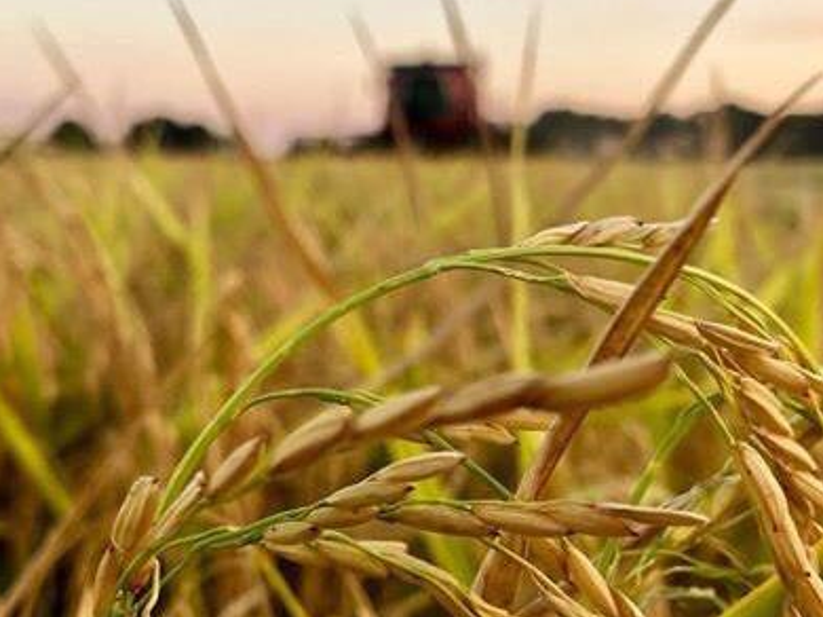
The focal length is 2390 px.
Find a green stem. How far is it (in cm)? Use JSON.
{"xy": [416, 277], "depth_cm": 19.5}
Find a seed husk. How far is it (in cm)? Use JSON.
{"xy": [600, 383], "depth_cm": 15.3}
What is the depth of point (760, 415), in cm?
19.3
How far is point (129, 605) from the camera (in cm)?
20.4
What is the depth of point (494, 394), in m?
0.154
